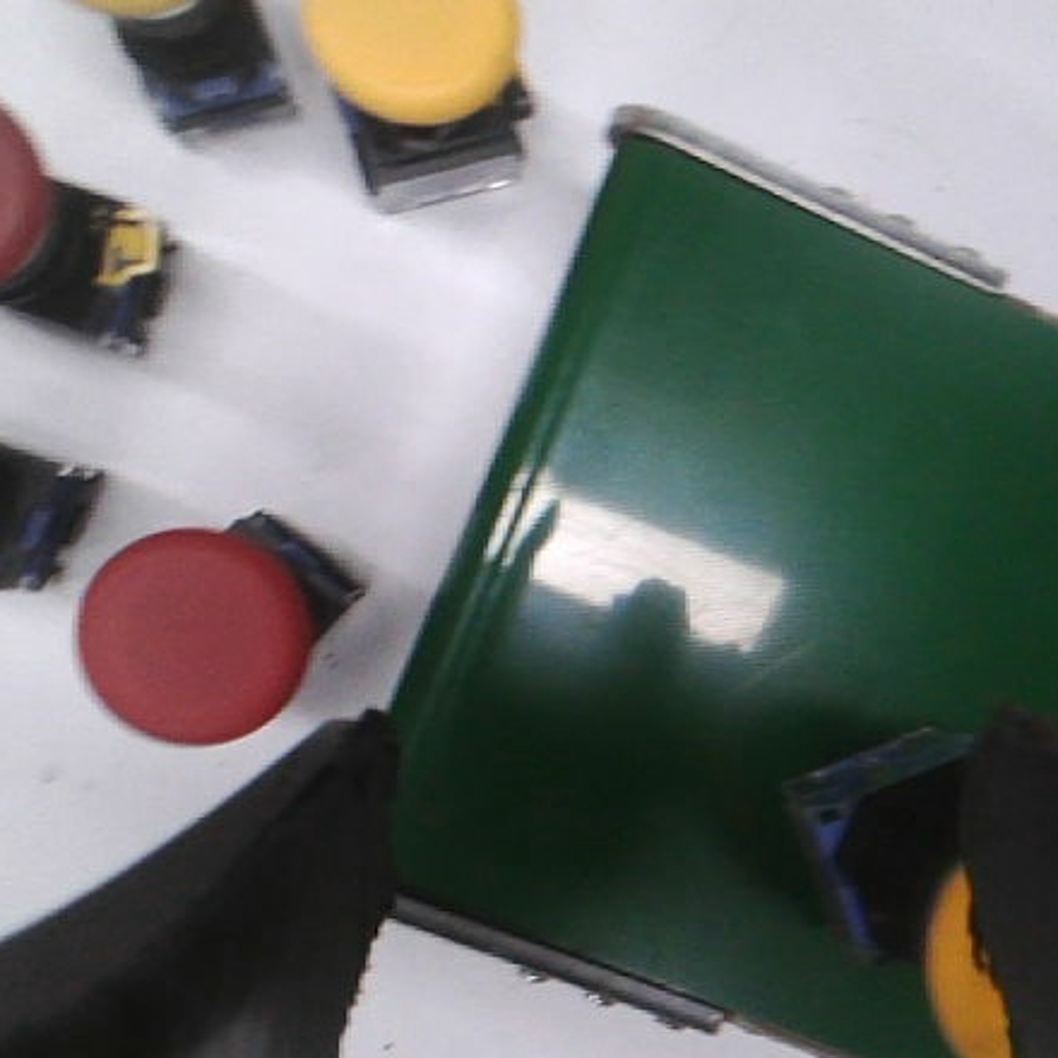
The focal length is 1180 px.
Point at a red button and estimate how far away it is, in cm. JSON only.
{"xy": [195, 631], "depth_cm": 20.3}
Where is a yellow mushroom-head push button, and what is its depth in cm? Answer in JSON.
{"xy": [421, 70], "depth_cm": 21.1}
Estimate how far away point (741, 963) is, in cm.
22.5
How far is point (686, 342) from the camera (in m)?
0.22
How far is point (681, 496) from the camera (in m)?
0.22
